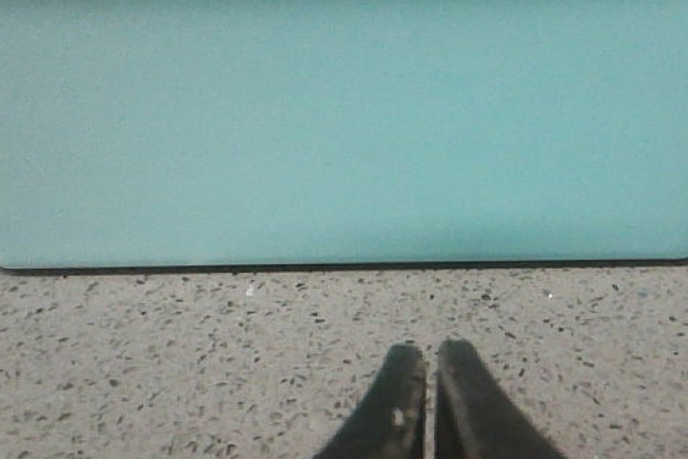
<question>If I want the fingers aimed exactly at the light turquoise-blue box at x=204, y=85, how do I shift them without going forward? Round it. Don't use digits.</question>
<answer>Left five centimetres; up four centimetres</answer>
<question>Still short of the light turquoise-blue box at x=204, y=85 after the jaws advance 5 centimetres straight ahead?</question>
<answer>Yes</answer>
